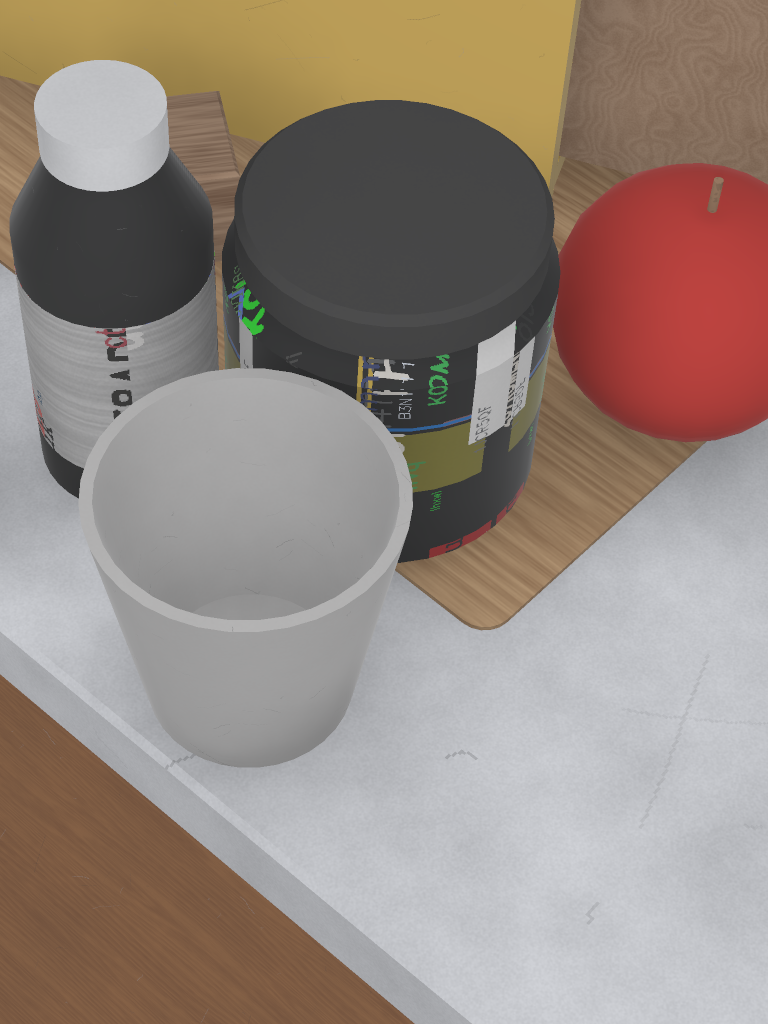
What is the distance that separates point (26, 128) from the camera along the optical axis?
63.0cm

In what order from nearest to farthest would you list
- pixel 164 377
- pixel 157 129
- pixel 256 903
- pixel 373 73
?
pixel 157 129
pixel 164 377
pixel 373 73
pixel 256 903

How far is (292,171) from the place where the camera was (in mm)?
487

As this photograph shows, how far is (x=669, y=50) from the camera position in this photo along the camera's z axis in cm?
57.6

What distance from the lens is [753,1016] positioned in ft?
1.52

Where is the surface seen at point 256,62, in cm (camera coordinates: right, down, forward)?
(-3.8, -13.4, 60.6)

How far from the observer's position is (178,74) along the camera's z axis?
2.034ft

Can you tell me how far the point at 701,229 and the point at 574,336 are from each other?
43 mm

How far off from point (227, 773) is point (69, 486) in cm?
9.6

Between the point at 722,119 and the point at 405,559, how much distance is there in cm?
16.8

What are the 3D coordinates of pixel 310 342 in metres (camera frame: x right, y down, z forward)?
(-0.017, -0.040, 0.474)

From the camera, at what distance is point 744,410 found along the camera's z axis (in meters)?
0.53

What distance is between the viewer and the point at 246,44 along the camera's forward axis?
602 millimetres

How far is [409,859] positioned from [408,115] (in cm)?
18.1

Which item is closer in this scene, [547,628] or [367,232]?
[367,232]

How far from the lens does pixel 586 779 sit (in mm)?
499

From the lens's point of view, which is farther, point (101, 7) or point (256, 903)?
point (256, 903)

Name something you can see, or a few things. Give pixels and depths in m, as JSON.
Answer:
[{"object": "bottle", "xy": [108, 258], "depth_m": 0.472}, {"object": "cup", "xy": [247, 543], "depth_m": 0.511}]
